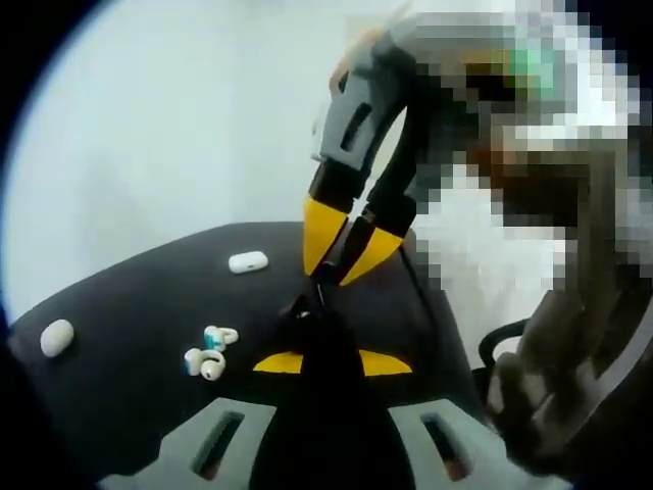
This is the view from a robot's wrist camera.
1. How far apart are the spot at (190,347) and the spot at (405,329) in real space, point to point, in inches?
roughly 7in
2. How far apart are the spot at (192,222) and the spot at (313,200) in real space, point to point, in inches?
roughly 28in
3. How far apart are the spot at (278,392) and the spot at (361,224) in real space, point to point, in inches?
roughly 4in
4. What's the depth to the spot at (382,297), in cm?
roughly 22cm
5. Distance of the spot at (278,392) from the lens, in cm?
roughly 7cm
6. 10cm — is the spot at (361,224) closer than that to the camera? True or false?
false
